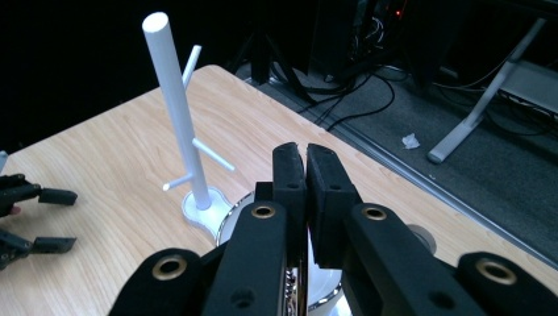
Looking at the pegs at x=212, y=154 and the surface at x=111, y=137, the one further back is the surface at x=111, y=137.
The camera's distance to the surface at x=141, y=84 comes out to 114.8 centimeters.
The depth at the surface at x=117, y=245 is 36.7 centimeters.
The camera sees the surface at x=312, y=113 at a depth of 154.4 centimeters.
